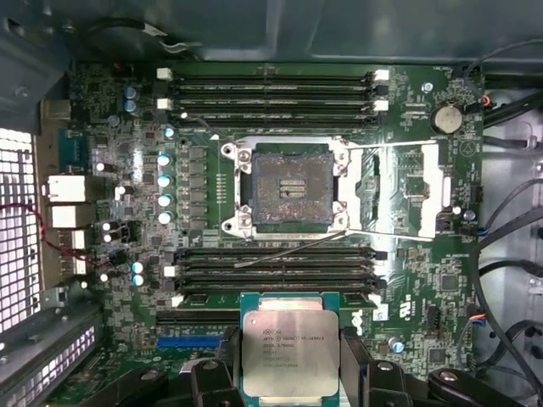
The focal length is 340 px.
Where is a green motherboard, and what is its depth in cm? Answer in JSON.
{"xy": [424, 281], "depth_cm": 25.7}
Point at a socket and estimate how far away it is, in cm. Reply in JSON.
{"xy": [284, 191], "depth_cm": 24.7}
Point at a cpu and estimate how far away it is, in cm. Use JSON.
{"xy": [290, 351], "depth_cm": 14.6}
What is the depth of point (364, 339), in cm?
25.9
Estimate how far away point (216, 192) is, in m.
0.248
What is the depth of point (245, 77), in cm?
23.9
